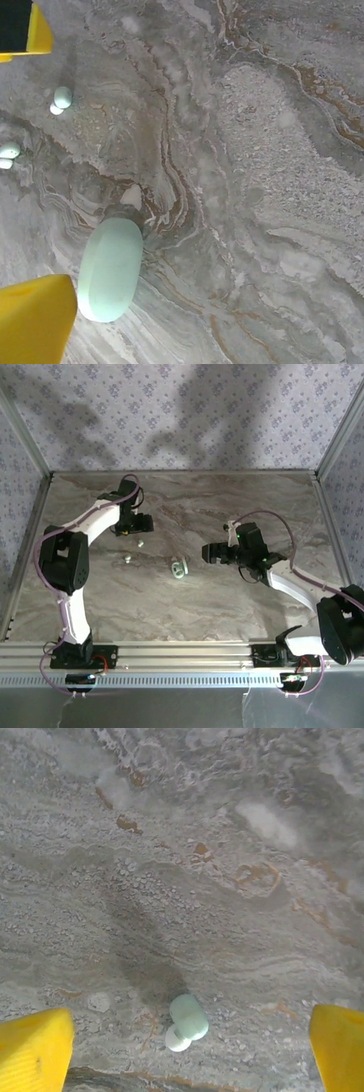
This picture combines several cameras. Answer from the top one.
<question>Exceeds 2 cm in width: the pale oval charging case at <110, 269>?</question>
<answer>yes</answer>
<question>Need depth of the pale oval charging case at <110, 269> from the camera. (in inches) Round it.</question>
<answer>The camera is 7 in from the pale oval charging case at <110, 269>.</answer>
